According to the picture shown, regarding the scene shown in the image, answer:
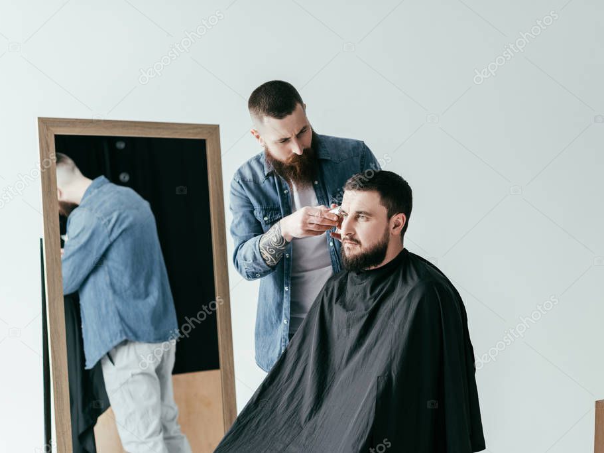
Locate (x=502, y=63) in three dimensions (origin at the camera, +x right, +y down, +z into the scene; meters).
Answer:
(0.98, -0.80, 3.24)

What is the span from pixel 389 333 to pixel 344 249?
36cm

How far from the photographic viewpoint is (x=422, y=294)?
87.0 inches

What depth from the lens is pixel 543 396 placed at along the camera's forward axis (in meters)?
3.32

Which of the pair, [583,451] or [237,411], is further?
[583,451]

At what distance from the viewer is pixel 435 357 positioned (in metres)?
2.16

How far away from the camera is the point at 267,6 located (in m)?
2.91

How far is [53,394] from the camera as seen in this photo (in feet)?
8.01

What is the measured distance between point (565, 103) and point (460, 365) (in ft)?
5.75

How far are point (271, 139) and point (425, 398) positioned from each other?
3.77 ft

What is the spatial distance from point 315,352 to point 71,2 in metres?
1.65

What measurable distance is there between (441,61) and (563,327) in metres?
1.47

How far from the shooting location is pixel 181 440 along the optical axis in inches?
103

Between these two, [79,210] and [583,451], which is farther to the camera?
[583,451]

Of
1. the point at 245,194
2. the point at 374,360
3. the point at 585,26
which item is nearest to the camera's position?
the point at 374,360

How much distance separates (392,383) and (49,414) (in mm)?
1274

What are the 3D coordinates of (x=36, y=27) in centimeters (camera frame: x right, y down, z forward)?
(-102, -77, 257)

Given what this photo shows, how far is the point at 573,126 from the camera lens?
10.9ft

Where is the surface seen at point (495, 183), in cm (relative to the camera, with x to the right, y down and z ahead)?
(95, -21, 326)

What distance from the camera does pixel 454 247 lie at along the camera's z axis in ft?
10.5

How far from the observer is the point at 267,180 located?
270 centimetres

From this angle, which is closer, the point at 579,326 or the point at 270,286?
the point at 270,286

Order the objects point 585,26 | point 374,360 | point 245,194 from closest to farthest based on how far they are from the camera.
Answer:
point 374,360, point 245,194, point 585,26
